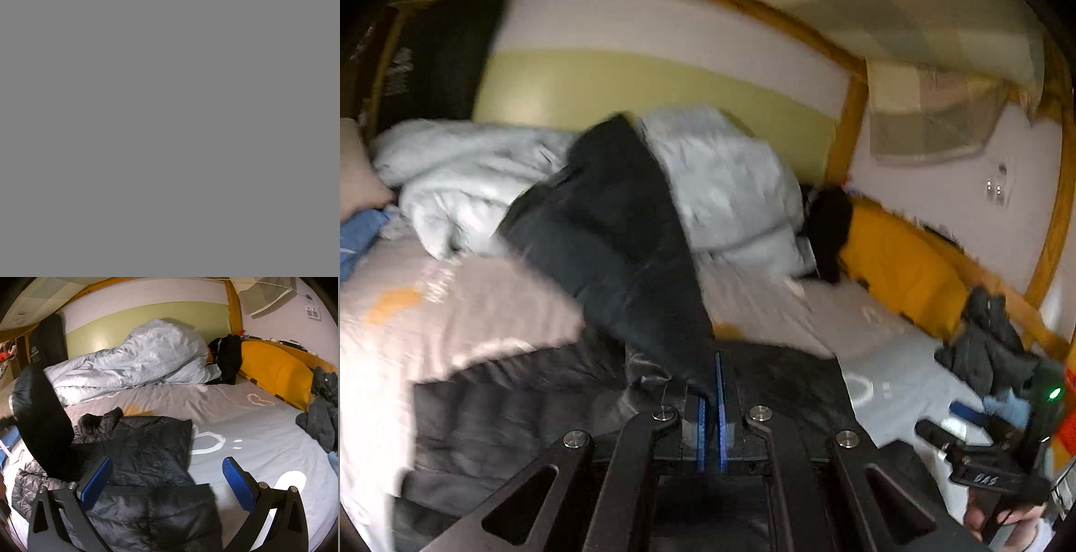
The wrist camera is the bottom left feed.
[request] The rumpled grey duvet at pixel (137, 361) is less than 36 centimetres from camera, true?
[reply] No
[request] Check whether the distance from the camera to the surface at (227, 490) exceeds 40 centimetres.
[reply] No
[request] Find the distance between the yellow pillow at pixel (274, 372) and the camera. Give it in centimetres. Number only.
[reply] 40.6
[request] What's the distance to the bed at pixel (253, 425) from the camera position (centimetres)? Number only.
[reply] 30.9
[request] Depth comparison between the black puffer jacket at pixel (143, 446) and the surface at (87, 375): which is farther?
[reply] surface at (87, 375)
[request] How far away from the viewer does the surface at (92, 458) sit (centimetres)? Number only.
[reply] 25.8
